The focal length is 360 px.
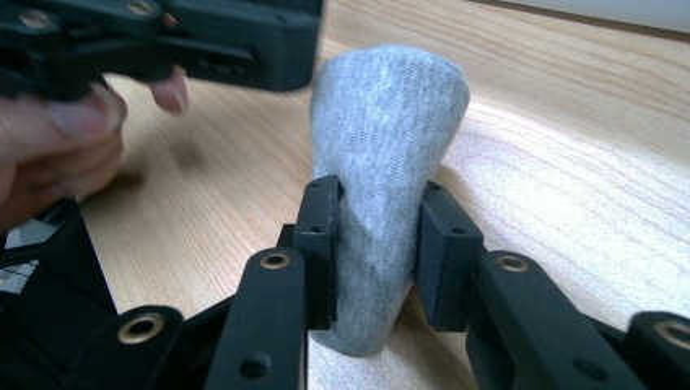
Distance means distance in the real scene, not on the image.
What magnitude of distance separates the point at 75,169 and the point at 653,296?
20.5cm

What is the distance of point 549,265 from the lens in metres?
0.099

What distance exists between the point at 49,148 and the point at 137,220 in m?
0.061

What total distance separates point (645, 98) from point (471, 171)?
57 mm

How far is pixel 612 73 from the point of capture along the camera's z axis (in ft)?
0.389

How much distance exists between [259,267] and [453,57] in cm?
12.6

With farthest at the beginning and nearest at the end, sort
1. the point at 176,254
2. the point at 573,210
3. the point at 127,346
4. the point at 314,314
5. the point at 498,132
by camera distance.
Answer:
1. the point at 176,254
2. the point at 498,132
3. the point at 573,210
4. the point at 314,314
5. the point at 127,346

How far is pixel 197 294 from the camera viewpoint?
14.0 cm

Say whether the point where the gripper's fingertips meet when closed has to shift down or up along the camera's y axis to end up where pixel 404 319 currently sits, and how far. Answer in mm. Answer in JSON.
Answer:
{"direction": "down", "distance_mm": 31}

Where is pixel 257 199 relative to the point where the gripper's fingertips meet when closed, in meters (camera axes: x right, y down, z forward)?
(-0.046, -0.005, 0.041)

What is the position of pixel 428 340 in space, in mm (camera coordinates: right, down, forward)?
(24, 42, 102)

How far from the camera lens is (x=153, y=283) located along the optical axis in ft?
0.499

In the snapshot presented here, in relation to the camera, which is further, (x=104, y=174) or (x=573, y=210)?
(x=104, y=174)

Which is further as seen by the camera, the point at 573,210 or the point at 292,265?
the point at 573,210

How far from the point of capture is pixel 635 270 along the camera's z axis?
91 millimetres

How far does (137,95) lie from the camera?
0.787 feet

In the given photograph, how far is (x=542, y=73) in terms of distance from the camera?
0.129m

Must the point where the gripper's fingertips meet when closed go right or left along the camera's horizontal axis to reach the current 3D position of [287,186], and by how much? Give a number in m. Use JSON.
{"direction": "left", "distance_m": 0.033}

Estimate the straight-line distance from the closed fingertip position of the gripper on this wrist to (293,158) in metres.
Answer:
0.058

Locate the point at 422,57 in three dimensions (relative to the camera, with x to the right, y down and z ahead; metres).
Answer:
(0.017, -0.030, 0.078)

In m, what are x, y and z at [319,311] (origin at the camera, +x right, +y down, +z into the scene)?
(-0.005, 0.025, 0.074)

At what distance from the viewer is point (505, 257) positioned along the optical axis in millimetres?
69

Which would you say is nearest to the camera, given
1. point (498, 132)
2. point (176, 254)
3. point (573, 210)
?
point (573, 210)

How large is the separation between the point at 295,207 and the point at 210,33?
0.229 ft

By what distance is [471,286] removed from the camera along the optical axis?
69mm

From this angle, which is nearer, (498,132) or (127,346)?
(127,346)
